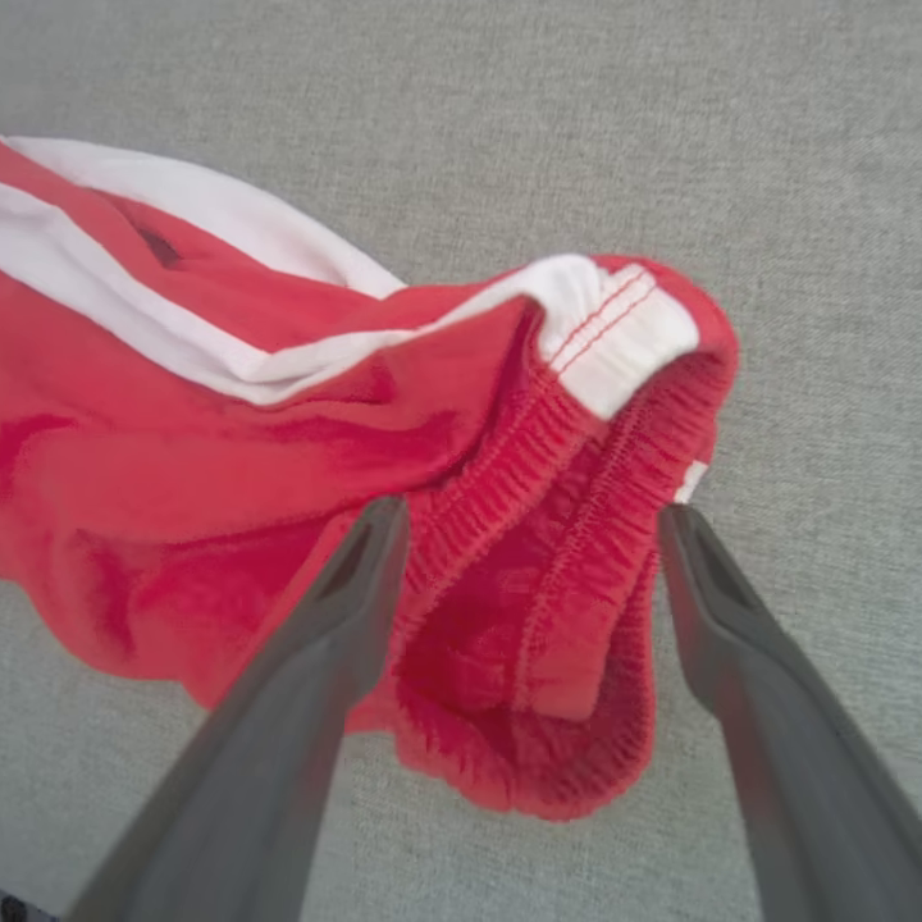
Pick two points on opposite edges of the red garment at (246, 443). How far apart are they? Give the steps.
True size ≈ 13.2 cm
Endpoints: (189, 689), (300, 213)
Size in pixels = √((300 - 189)² + (689 - 213)²) = 489 px
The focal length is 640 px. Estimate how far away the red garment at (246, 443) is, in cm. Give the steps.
Depth = focal length · true size / size in pixels = 640 · 13.2 / 489 = 17.3 cm
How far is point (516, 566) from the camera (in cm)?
13.7
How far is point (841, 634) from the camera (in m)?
0.143
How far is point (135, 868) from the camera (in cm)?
5.1
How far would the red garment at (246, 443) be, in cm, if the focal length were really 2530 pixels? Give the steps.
Depth = focal length · true size / size in pixels = 2530 · 13.2 / 489 = 68.3 cm
